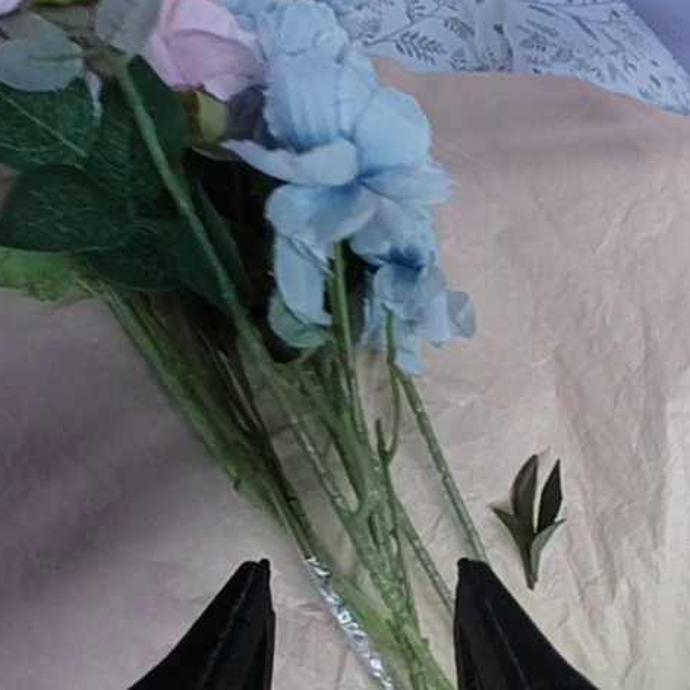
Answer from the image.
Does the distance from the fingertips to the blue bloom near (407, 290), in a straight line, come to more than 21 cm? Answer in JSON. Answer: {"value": false}
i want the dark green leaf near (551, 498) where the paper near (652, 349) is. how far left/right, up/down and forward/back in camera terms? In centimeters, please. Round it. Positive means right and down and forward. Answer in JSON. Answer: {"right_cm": 5, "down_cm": -6, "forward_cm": 1}
